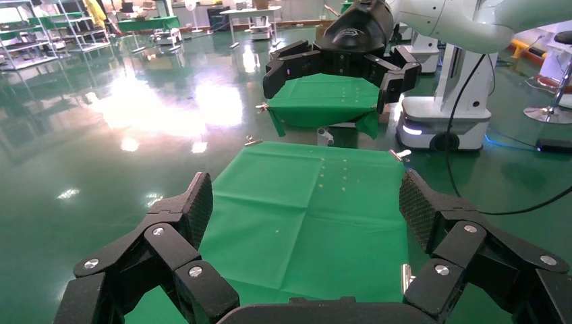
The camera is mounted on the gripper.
Input: Which has the larger depth value, point (547, 102) or point (56, 281)? Answer in a sentence.
Output: It's point (547, 102).
Input: Estimate depth: point (463, 160). Give it in feet. Tell me briefly.
Output: About 7.1 ft from the camera.
Input: Does the camera see point (116, 124) at a greater distance than point (328, 227)?
Output: yes
